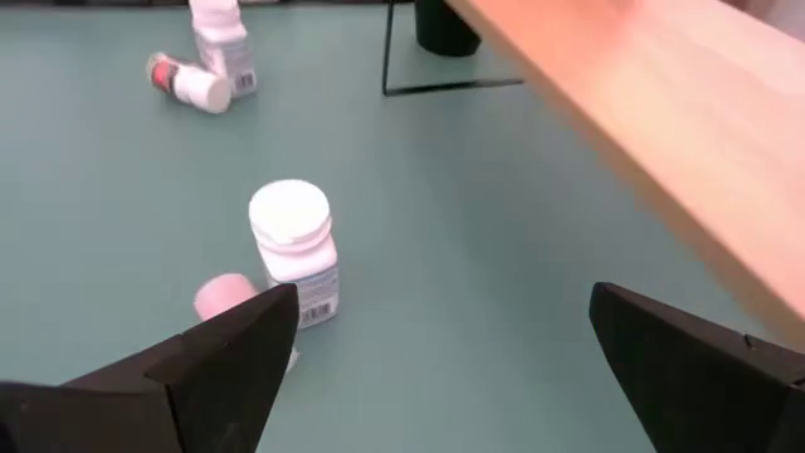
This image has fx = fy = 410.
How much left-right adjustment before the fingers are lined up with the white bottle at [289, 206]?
left by 6.9cm

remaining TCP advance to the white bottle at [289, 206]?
10.1cm

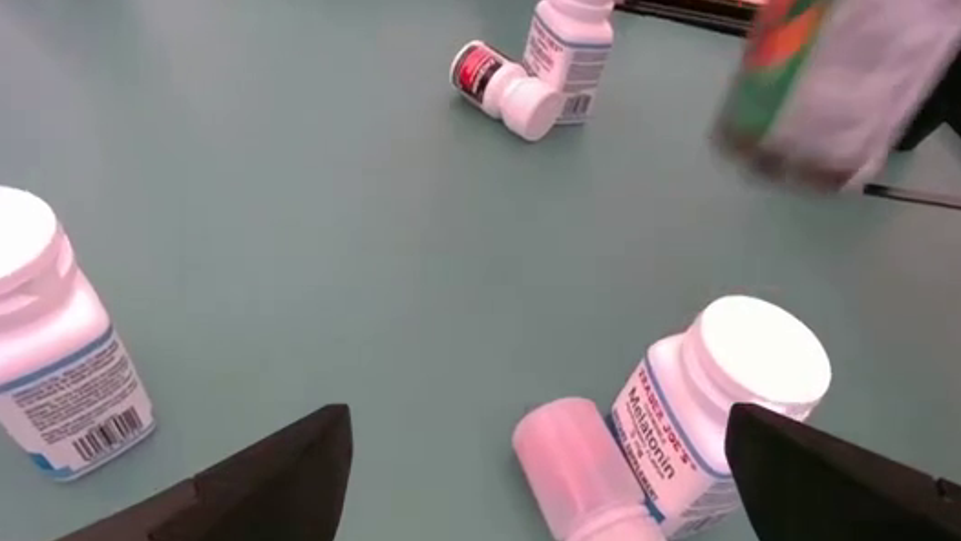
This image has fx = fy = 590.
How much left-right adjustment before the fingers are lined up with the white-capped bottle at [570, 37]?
right by 4.1cm

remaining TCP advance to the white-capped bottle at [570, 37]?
28.2cm

